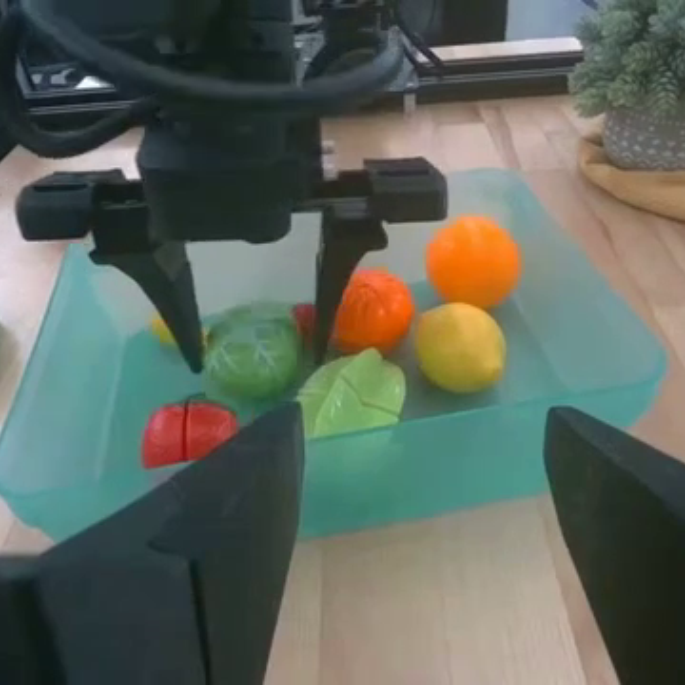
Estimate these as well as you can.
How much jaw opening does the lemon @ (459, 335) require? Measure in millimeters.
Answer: 43
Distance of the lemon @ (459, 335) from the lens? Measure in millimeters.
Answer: 294
